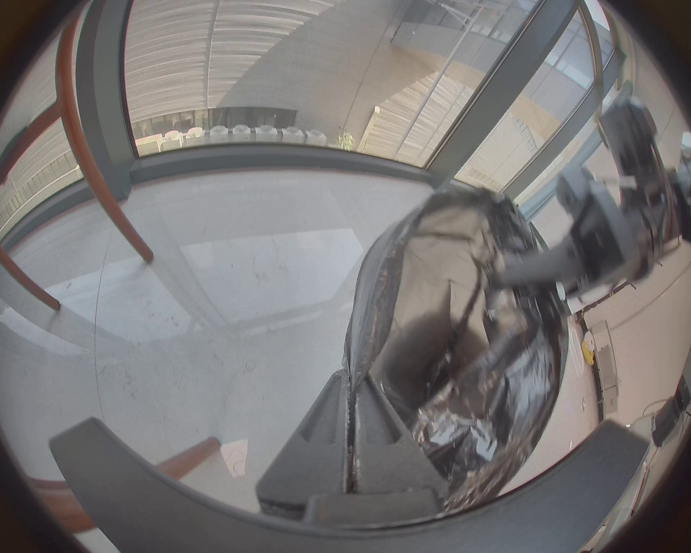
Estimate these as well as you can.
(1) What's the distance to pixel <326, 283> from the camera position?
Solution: 456 mm
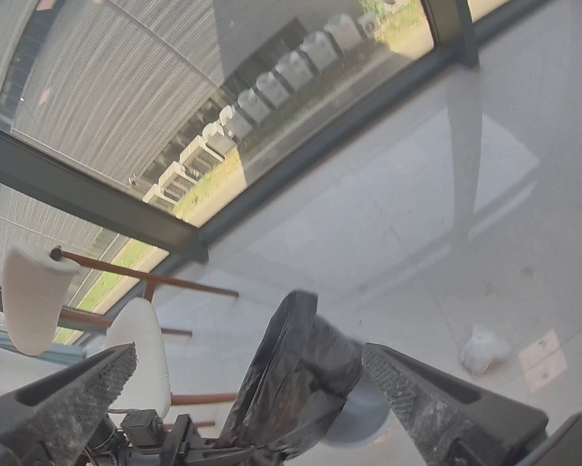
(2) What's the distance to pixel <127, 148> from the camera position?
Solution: 744 mm
